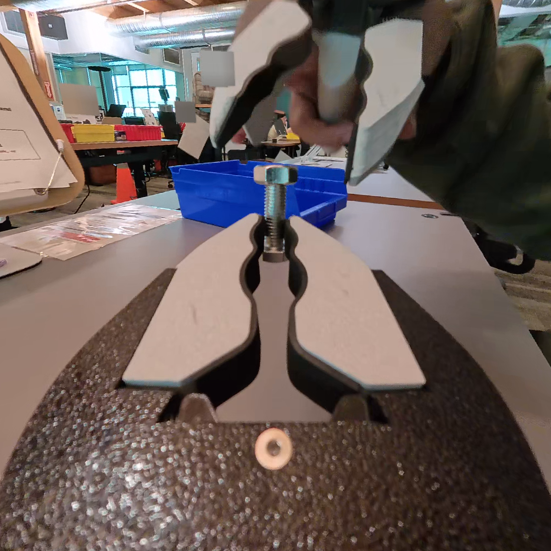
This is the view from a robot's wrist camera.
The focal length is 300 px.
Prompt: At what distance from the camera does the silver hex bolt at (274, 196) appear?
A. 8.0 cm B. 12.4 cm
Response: B.

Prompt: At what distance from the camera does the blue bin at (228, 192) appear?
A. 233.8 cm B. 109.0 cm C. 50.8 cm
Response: C.

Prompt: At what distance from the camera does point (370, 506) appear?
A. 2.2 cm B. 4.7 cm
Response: B.

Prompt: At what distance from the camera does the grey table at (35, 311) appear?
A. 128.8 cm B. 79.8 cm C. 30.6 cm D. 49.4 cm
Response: C.

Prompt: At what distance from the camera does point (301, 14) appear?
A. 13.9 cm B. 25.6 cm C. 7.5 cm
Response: A.

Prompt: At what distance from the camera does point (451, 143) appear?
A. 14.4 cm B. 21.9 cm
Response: B.

